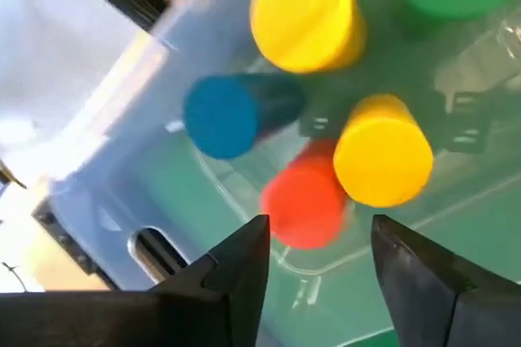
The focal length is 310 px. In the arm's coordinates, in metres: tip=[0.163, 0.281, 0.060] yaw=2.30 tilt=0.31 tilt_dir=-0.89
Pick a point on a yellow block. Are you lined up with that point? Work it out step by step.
Yellow block: at (384, 152)
Spot straight below the gripper: (324, 230)
Error right in the picture ≈ 0.017 m
Error up in the picture ≈ 0.030 m
Picture right, in the arm's axes = (cos(yaw), sin(yaw)) = (cos(2.30), sin(2.30)) = (-0.666, 0.746)
Picture up, in the arm's axes = (-sin(yaw), cos(yaw)) = (-0.746, -0.666)
Move = error right × picture right + error up × picture up = 0.017 × (-0.666, 0.746) + 0.030 × (-0.746, -0.666) = (-0.034, -0.007) m
Goal = tip + move = (0.163, 0.281) + (-0.034, -0.007) = (0.129, 0.274) m
Length of the move = √((-0.034)² + (-0.007)²) = 0.035 m
Lined up (within 0.02 m)? 0.035 ≥ 0.02, so no
